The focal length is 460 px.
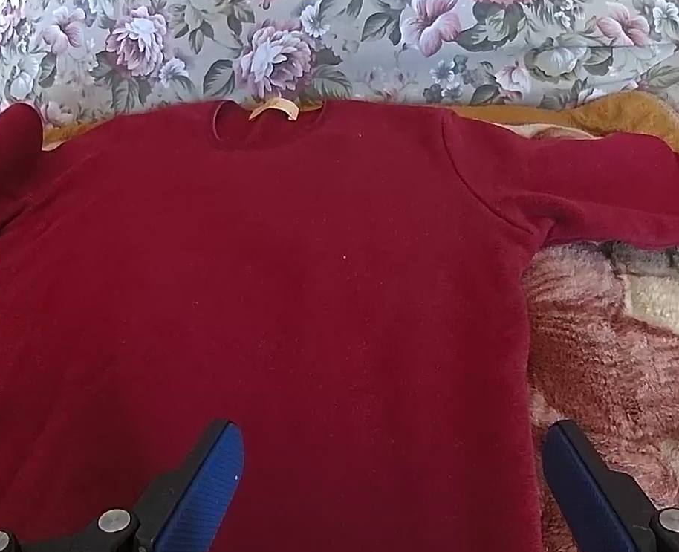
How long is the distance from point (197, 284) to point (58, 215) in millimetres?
158

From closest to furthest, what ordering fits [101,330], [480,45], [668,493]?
[668,493], [101,330], [480,45]

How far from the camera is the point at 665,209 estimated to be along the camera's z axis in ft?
0.791

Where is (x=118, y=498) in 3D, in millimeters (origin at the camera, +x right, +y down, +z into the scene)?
(-88, 84, 148)

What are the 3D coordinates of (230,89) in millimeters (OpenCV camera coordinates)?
(-115, -192, 439)

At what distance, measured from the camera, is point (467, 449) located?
0.159m

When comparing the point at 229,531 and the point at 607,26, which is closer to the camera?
the point at 229,531

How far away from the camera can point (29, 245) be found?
0.889 ft

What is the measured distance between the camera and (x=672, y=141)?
29.7 cm

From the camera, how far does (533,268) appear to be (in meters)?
0.226

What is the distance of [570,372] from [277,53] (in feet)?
1.280

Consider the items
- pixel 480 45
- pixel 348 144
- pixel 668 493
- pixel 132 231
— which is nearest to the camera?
pixel 668 493

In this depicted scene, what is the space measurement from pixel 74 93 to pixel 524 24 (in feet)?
1.610

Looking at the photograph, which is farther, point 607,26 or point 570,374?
point 607,26

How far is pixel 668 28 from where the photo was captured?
13.46 inches

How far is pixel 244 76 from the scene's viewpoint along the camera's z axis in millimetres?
430

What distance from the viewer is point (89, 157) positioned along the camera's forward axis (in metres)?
0.356

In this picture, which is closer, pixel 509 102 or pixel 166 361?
pixel 166 361

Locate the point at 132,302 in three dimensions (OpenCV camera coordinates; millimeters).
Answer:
(-109, 12, 224)

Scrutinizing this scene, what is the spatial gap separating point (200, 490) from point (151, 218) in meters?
0.230

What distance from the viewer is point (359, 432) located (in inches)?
6.68

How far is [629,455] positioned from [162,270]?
0.809 ft

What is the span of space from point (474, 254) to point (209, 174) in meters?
0.195
